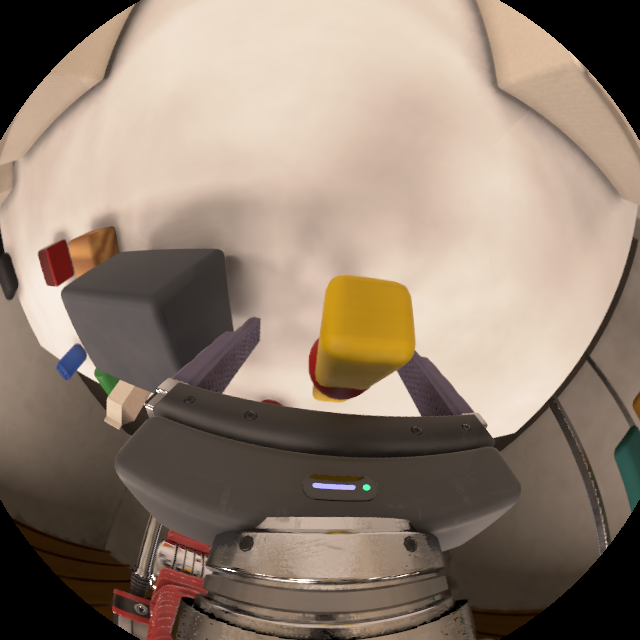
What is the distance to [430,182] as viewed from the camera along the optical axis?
0.184 metres

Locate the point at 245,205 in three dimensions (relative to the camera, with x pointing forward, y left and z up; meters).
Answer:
(0.213, 0.083, 0.127)

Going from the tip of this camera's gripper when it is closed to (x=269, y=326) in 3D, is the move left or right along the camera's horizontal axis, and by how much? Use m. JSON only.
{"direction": "left", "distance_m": 0.077}

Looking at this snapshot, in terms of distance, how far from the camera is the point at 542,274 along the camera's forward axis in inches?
8.54

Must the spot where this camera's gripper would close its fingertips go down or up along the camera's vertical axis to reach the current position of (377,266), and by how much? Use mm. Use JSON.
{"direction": "up", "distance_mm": 80}

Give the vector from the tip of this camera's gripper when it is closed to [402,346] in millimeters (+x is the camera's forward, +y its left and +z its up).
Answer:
(-152, -15, 11)

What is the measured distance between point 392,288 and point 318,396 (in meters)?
0.101

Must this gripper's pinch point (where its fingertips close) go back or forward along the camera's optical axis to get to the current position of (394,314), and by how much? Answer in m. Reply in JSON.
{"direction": "back", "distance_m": 0.148}

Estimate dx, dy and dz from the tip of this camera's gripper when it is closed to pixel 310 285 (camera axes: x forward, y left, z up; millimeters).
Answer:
(57, 18, 60)

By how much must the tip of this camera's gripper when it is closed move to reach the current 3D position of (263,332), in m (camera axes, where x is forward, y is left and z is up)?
(0.102, 0.088, 0.000)

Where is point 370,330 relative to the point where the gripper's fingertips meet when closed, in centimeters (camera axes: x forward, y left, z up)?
(-15.1, -0.6, 1.5)

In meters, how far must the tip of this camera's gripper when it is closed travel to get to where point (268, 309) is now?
0.114

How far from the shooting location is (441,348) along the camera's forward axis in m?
0.307

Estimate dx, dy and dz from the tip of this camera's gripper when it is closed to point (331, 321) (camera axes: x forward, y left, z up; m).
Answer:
(-0.149, 0.004, 0.018)

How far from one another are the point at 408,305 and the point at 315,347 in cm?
5.6

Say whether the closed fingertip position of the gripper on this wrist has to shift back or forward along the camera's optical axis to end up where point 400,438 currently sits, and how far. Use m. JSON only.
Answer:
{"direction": "back", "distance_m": 0.144}

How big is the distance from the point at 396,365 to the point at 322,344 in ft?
0.071

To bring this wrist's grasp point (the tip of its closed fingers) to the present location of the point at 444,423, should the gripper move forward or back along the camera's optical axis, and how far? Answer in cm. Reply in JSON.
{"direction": "back", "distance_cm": 13.7}

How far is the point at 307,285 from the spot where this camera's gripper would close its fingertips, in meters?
0.086

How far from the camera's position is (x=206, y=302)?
18.5cm
